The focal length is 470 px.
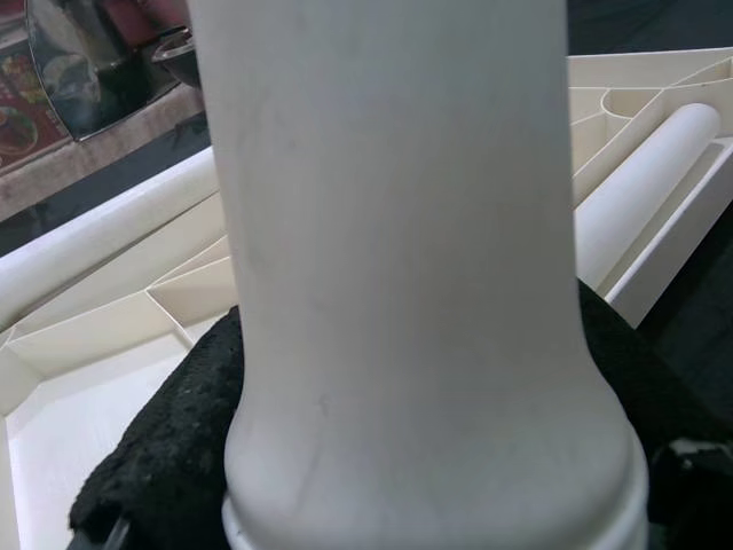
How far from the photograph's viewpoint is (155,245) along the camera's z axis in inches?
12.80

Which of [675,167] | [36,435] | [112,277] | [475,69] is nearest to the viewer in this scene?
[475,69]

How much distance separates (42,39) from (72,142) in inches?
6.97

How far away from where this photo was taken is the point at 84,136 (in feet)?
2.954

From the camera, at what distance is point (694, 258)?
0.200m

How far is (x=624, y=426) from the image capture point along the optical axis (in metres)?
0.062

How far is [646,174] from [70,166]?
1000 mm

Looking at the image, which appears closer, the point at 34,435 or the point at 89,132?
the point at 34,435

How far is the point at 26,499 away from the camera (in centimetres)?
20.9

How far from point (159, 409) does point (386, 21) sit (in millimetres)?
57

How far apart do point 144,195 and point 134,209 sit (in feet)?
0.041

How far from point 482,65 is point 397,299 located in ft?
0.097

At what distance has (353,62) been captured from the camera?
0.053 metres

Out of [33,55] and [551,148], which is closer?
[551,148]

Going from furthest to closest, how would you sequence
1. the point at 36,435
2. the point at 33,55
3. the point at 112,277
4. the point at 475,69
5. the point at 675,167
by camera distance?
the point at 33,55, the point at 112,277, the point at 36,435, the point at 675,167, the point at 475,69

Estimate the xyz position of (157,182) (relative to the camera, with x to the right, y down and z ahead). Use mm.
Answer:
(-150, -67, 337)

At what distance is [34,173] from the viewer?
876mm

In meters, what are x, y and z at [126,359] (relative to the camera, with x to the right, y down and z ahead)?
(-0.138, 0.048, 0.270)

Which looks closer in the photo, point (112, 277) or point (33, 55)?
point (112, 277)

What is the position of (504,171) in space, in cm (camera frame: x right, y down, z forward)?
(1.7, -1.3, 5.8)

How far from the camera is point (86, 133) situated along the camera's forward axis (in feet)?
2.957

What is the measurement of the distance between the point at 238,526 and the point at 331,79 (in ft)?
0.182

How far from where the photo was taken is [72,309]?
297 mm
